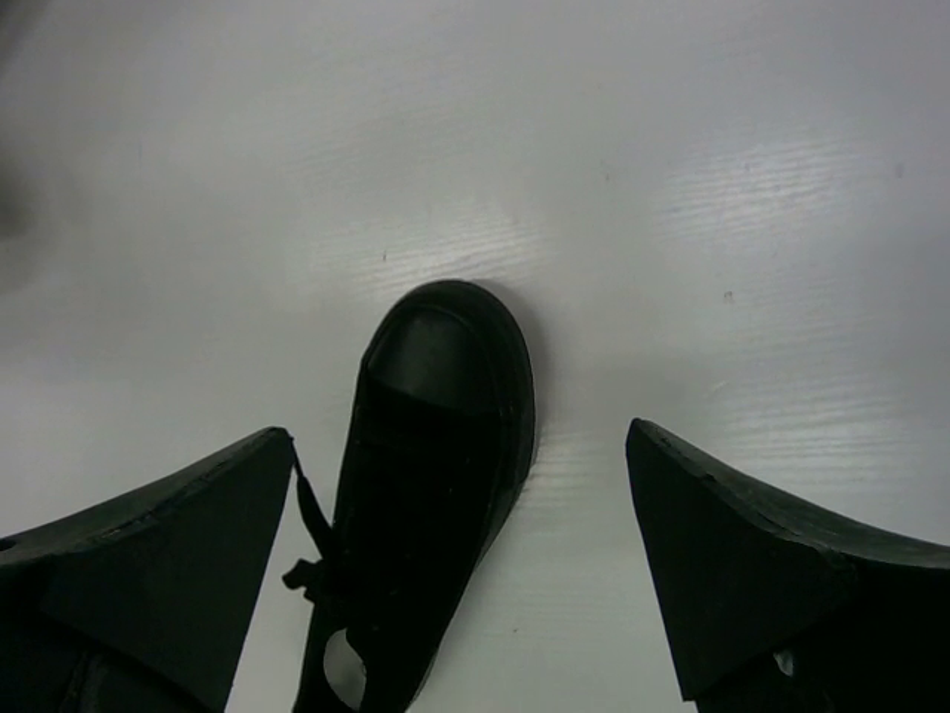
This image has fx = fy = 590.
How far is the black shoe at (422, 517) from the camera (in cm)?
28.2
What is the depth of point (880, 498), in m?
0.255
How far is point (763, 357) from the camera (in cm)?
26.0
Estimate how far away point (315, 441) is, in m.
0.331
